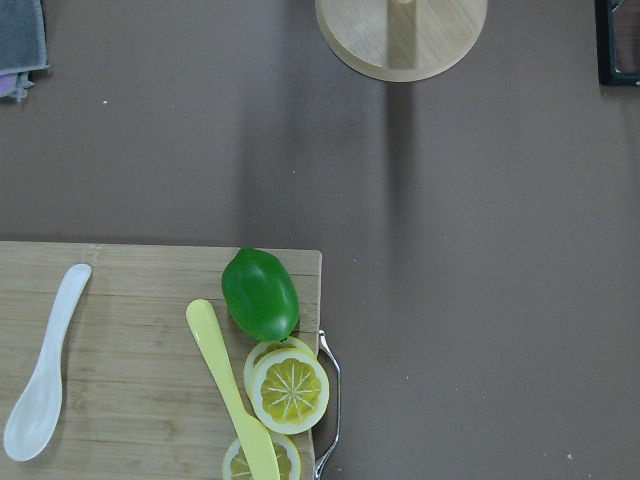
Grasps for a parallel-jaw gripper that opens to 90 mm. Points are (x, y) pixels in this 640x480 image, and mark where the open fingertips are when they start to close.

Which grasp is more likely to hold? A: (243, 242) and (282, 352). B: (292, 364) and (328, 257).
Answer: A

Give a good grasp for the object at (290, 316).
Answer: [[221, 313], [307, 277]]

